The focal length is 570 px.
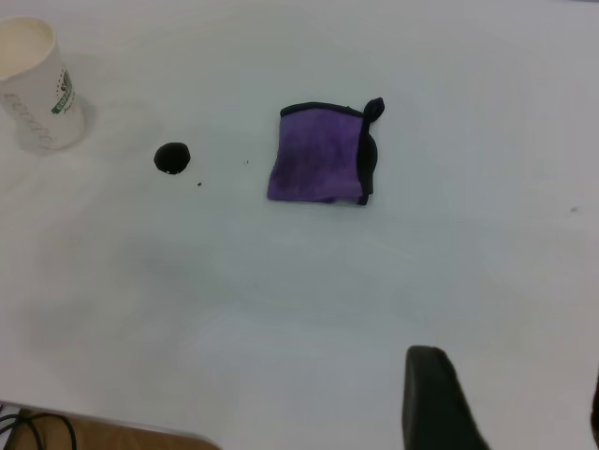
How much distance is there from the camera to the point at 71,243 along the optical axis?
561 millimetres

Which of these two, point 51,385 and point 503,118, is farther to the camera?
point 503,118

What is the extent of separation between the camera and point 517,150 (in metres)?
0.592

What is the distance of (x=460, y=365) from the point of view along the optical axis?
480 millimetres

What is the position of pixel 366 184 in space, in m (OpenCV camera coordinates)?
(0.071, -0.045, 0.561)

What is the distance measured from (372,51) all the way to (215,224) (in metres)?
0.292

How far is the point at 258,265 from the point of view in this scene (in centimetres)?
53.8

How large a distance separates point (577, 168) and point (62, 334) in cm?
51.9

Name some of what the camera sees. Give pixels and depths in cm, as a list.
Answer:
- cup [36,84]: 53.4 cm

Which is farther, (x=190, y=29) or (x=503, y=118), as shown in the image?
(x=190, y=29)

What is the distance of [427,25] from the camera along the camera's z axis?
697 mm

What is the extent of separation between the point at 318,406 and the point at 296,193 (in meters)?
0.209

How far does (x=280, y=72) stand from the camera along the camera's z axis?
66.8 centimetres

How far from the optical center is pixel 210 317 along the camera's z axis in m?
0.513

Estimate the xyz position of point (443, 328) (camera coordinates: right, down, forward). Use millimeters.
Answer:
(129, 86, 497)

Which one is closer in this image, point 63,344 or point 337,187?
point 63,344

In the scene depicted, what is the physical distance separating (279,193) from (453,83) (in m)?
0.242

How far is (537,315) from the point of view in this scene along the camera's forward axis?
0.499 metres
